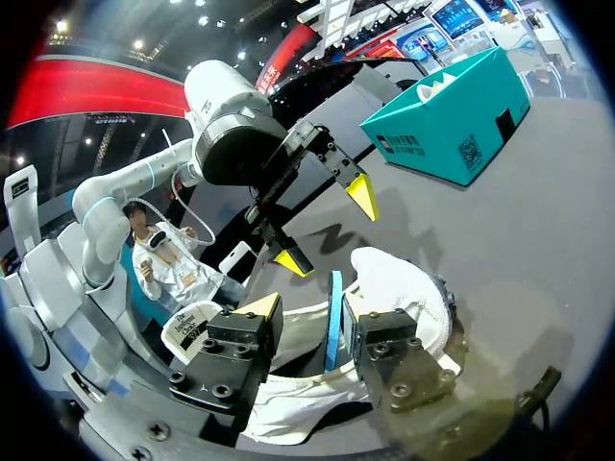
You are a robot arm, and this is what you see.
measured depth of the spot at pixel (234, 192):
2551 mm
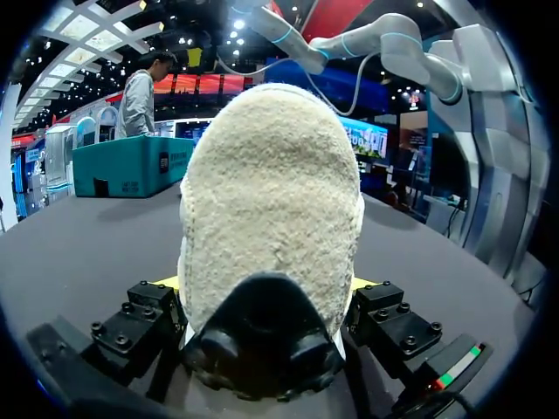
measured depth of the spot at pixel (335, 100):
2289 mm
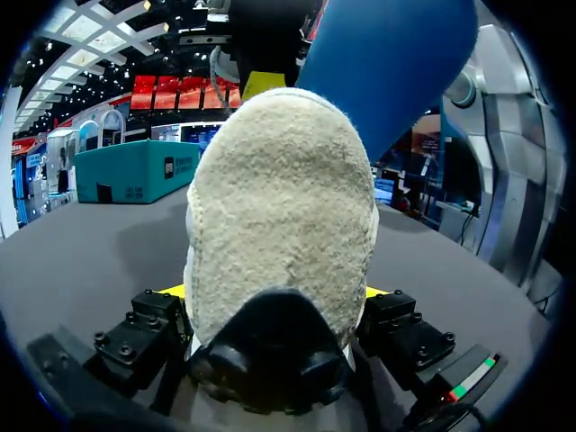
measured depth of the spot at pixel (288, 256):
52 mm
